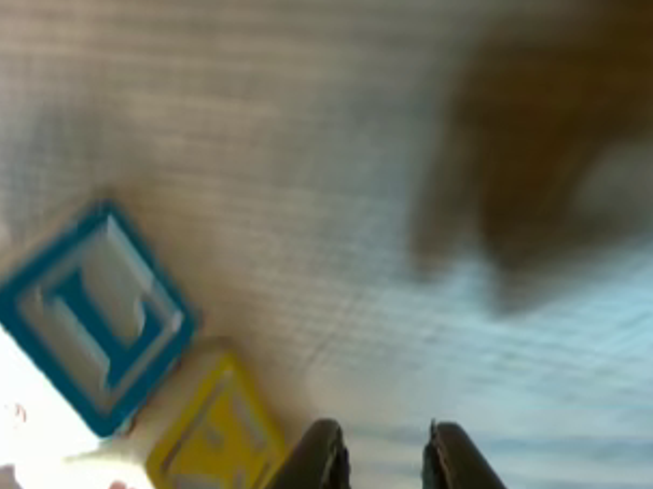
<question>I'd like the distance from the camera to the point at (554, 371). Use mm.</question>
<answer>Approximately 110 millimetres.</answer>
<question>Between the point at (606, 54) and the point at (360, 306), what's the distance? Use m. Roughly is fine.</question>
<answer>I get 0.06 metres.</answer>
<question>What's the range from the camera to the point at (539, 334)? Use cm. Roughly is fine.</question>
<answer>I'd say 11 centimetres.</answer>
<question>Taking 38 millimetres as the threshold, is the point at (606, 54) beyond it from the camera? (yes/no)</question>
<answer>yes</answer>
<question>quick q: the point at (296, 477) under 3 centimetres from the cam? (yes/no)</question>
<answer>no</answer>
